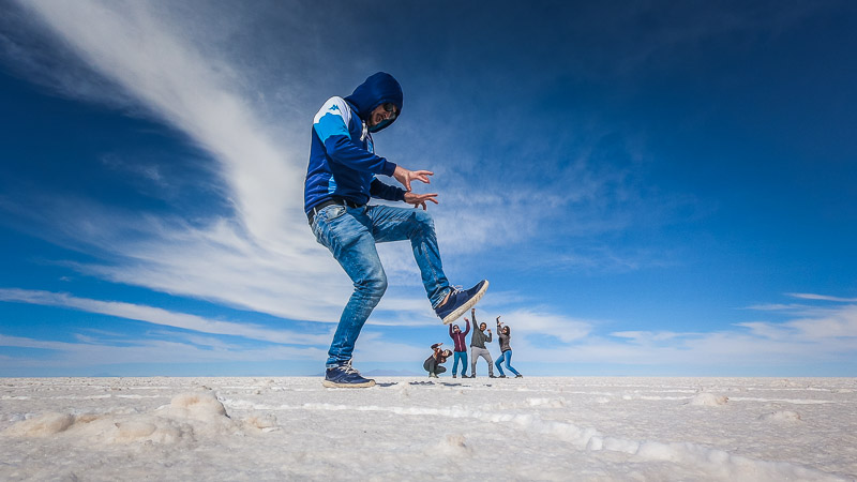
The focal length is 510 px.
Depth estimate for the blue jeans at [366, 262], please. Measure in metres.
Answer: 2.608 metres
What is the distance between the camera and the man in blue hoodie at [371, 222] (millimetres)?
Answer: 2815 millimetres
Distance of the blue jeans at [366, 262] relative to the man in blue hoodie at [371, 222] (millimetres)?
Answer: 299 millimetres
